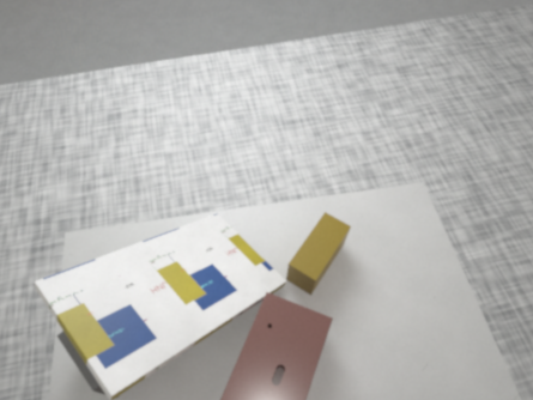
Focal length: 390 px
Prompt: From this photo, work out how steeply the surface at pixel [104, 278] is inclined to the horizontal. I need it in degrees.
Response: 28 deg

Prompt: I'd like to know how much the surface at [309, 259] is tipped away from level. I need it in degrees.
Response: 0 deg

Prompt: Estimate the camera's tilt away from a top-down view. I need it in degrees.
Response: 33 deg

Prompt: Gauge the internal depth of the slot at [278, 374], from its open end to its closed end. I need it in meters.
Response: 0.015 meters

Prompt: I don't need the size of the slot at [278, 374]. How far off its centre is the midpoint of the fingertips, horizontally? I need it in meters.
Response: 0.054 meters

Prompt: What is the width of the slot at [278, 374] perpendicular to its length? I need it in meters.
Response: 0.008 meters

